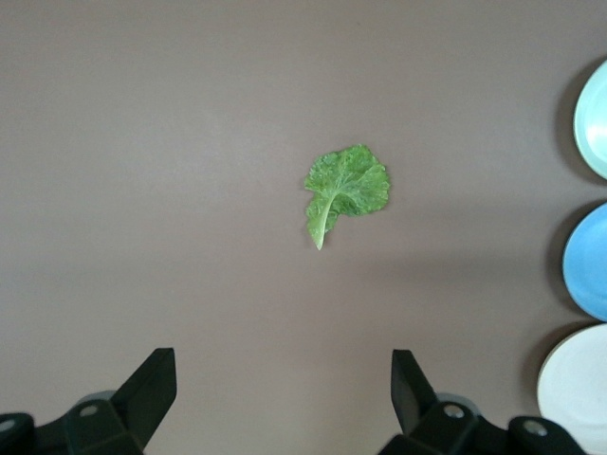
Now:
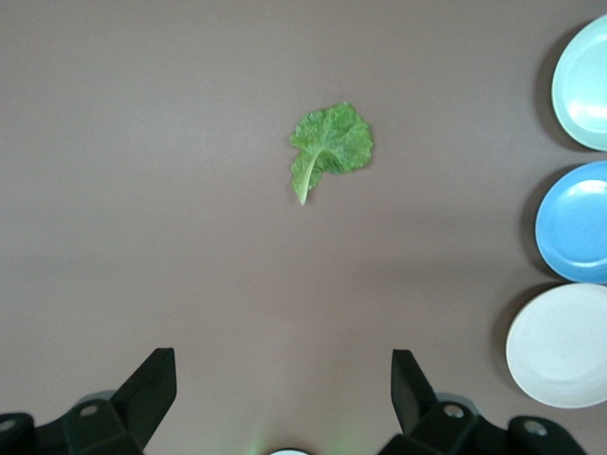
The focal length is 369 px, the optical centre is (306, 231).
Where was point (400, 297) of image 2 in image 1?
[423, 339]
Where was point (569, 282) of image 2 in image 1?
[601, 322]
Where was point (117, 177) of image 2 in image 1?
[129, 226]
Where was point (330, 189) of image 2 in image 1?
[347, 231]
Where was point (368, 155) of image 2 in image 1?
[385, 197]
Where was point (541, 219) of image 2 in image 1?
[568, 255]
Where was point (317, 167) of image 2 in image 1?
[333, 210]
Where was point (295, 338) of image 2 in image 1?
[315, 384]
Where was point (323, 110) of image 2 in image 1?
[338, 152]
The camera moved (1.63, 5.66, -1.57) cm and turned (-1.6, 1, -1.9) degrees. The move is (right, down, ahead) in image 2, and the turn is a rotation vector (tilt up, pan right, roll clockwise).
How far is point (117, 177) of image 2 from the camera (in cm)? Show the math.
Match in image 1: (129, 226)
Lens distortion: small
Corrected for the turn = (129, 226) rotated by (1.6, -1, 1.9) degrees = (121, 210)
Disparity in y = 210 − 177 = 33 px
Pixels from centre = 210 − 231 = -21 px
Depth = (focal length × move down − pixels from centre × move ahead) / disparity = (369 × 5.66 − (-21) × (-1.57)) / 33 = (2088.54 − 32.97) / 33 = 2055.57 / 33 = 62.3 cm
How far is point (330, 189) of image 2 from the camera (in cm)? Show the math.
Match in image 1: (347, 231)
Lens distortion: small
Corrected for the turn = (347, 231) rotated by (1.6, -1, 1.9) degrees = (341, 222)
Disparity in y = 222 − 189 = 33 px
Pixels from centre = 222 − 231 = -9 px
Depth = (focal length × move down − pixels from centre × move ahead) / disparity = (369 × 5.66 − (-9) × (-1.57)) / 33 = (2088.54 − 14.13) / 33 = 2074.41 / 33 = 62.9 cm
